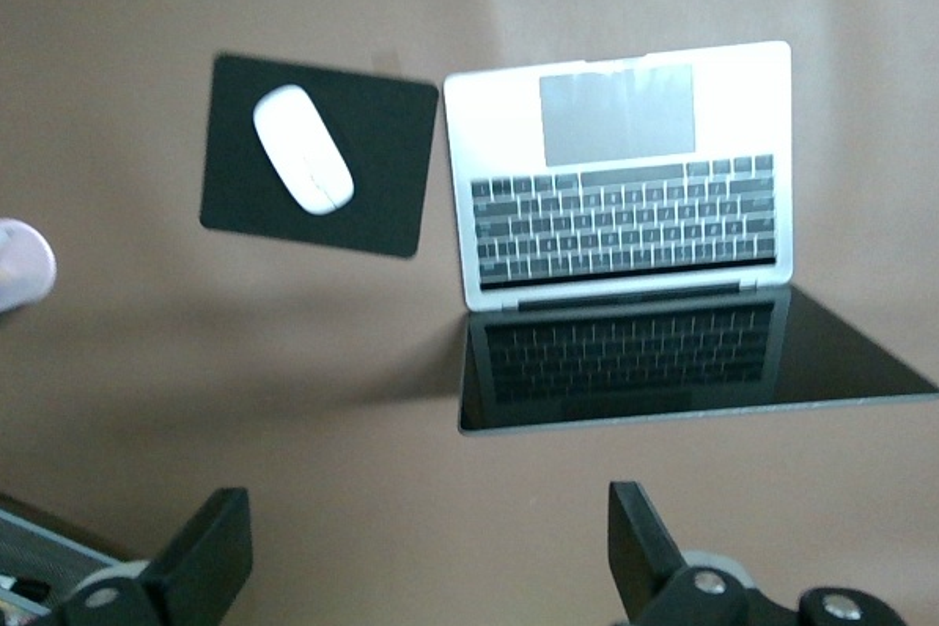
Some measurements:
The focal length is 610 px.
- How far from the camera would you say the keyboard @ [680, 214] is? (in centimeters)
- roughly 54.8 cm
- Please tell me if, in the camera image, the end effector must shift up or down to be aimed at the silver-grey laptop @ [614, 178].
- up
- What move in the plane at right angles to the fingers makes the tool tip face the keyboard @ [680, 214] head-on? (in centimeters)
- right by 19.8 cm and up by 7.6 cm
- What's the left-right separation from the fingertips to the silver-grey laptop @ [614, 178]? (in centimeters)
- right by 13.8 cm
